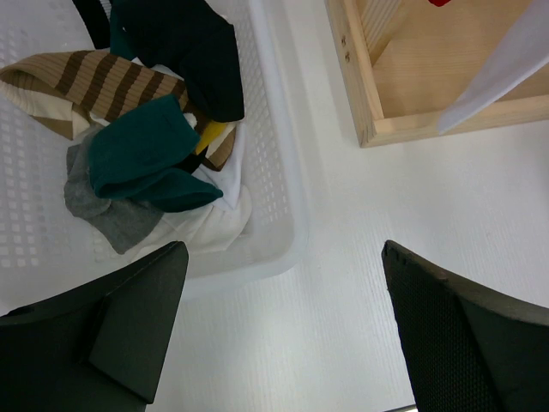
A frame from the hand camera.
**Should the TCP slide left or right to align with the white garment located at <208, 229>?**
left

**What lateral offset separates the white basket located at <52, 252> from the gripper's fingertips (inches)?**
8.6 inches to the left

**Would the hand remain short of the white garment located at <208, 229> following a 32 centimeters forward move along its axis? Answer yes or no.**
no

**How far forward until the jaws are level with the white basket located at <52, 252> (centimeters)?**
8.8 centimeters

